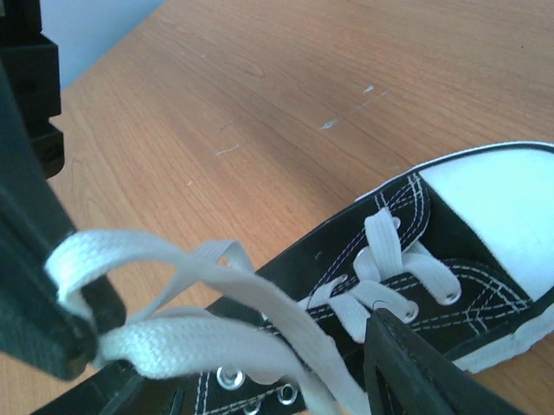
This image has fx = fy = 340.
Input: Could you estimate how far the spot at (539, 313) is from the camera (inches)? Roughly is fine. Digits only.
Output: 5
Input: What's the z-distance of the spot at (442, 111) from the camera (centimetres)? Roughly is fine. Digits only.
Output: 21
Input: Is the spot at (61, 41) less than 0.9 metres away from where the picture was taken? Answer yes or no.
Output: yes
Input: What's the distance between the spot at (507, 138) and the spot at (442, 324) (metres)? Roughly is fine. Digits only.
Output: 0.12
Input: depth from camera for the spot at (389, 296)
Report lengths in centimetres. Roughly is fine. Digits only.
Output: 12
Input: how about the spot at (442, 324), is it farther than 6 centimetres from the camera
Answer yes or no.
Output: yes
